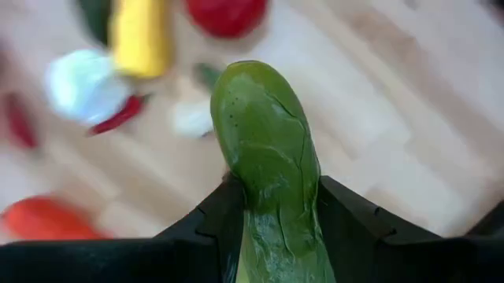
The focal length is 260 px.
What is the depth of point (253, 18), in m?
0.197
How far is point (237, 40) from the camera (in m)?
0.233
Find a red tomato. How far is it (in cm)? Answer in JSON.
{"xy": [228, 18], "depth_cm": 19.0}
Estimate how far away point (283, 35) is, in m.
0.231
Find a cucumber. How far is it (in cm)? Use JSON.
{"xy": [261, 126], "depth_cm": 9.3}
